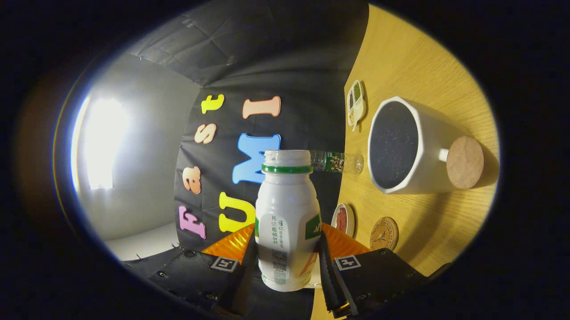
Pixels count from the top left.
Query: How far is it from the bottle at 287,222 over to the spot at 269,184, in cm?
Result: 3.1
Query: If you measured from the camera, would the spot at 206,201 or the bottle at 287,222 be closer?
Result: bottle at 287,222
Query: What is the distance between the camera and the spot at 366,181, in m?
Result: 0.316
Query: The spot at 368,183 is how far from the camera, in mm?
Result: 299
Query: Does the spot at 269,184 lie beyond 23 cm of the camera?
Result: No.
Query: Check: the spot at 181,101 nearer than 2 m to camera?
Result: Yes.
